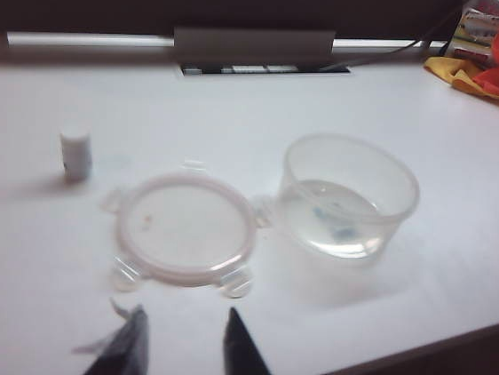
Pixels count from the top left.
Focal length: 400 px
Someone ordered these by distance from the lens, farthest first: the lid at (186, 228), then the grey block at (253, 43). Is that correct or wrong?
wrong

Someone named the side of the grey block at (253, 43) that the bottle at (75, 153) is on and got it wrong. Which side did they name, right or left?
right

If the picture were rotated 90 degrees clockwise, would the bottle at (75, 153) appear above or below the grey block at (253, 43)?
above

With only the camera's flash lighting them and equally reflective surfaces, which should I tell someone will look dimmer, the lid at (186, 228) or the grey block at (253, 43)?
the grey block

